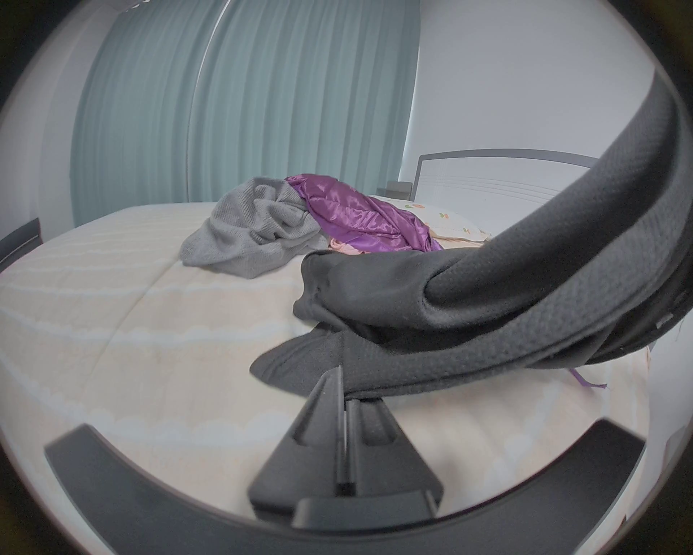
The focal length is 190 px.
Input: Distance, the spot at pixel x=242, y=265 to the spot at pixel x=232, y=402?
(a) 15 cm
(b) 6 cm
(c) 4 cm
(d) 10 cm
Output: a
Input: Distance from the spot at pixel x=289, y=324 to the spot at pixel x=350, y=208?
(a) 27 cm
(b) 15 cm
(c) 8 cm
Output: a
Input: From the camera, how far is the spot at pixel x=263, y=425?
(a) 8 cm
(b) 12 cm
Output: a
Input: is the spot at pixel x=289, y=324 nearer to camera compared to the spot at pixel x=350, y=208
(a) No
(b) Yes
Output: b
Input: Looking at this photo, would you say the spot at pixel x=242, y=265 is nearer to the camera than the spot at pixel x=192, y=357?
(a) No
(b) Yes
Output: a
Input: The spot at pixel x=225, y=270 — depth?
(a) 14 cm
(b) 10 cm
(c) 21 cm
Output: c
Input: What's the camera's distance to the spot at pixel x=232, y=402?
(a) 5 cm
(b) 3 cm
(c) 8 cm
Output: c
Input: Next, the distance between the spot at pixel x=225, y=270 and the spot at pixel x=263, y=425.
(a) 28 cm
(b) 44 cm
(c) 19 cm
Output: c
